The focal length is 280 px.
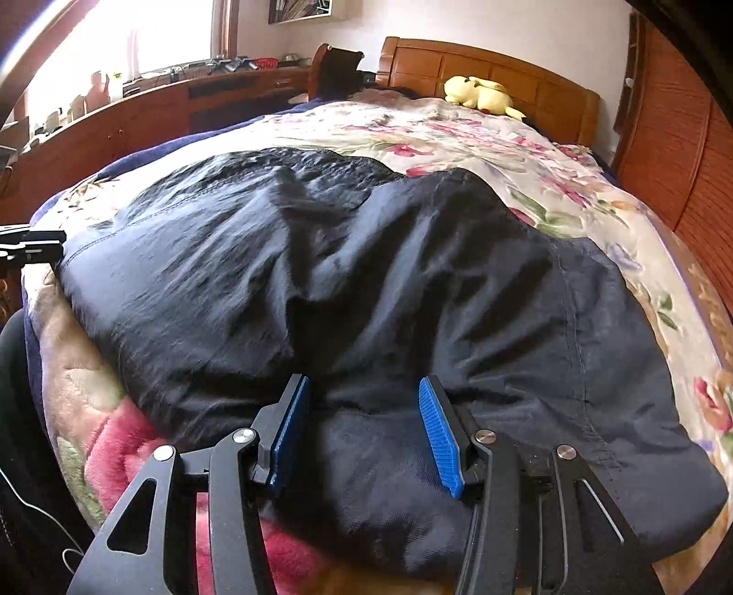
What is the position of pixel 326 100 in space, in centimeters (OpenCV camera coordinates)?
(-18.9, -97.9, 104.4)

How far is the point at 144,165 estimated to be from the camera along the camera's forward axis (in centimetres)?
40.9

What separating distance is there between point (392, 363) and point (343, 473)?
61 millimetres

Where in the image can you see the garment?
(366,274)

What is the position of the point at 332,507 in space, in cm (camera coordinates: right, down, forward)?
(-1.4, 8.0, 9.5)

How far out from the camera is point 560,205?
0.362m

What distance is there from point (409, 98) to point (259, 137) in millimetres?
1159

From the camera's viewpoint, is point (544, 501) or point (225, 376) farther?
point (225, 376)

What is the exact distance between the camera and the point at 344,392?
134mm

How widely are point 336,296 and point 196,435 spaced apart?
102mm

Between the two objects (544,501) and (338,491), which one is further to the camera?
(338,491)

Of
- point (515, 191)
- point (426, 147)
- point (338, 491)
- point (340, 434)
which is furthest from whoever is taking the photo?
point (426, 147)

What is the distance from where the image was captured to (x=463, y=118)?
1026 millimetres

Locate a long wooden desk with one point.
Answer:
(137,119)

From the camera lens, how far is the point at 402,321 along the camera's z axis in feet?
0.500

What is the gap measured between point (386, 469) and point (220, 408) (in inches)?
3.10

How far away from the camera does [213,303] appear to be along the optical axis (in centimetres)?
14.0

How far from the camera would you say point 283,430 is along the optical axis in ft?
0.260

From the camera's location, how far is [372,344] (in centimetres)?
14.6
